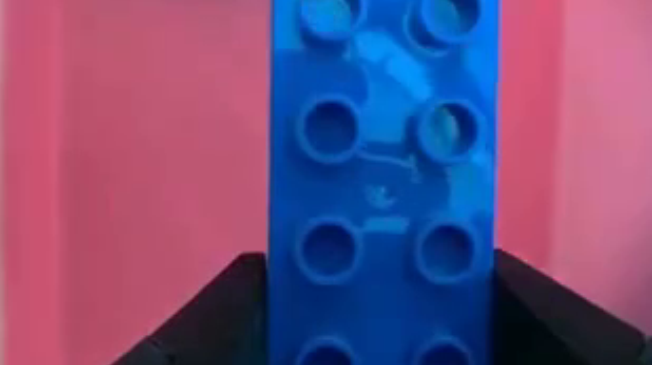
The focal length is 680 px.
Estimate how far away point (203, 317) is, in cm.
7.9
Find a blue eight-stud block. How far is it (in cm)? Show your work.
Pixel: (378, 180)
Edge pixels: (268, 184), (493, 187)
Size in pixels = √((493 - 268)² + (187 - 184)²) = 225 px
Actual size ≈ 3.1 cm
Depth = focal length · actual size / size in pixels = 680 · 3.1 / 225 = 9.4 cm
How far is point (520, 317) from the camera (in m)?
0.083
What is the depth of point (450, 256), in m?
0.092
